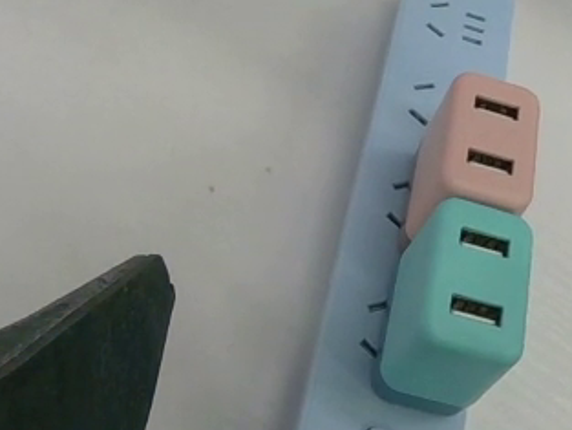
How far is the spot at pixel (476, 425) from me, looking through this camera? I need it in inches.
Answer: 9.4 inches.
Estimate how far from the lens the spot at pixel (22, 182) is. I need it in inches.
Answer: 10.2 inches.
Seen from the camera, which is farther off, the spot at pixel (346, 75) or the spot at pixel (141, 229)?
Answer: The spot at pixel (346, 75).
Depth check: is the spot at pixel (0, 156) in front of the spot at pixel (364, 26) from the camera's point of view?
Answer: Yep.
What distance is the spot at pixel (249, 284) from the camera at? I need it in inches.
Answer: 9.9 inches.
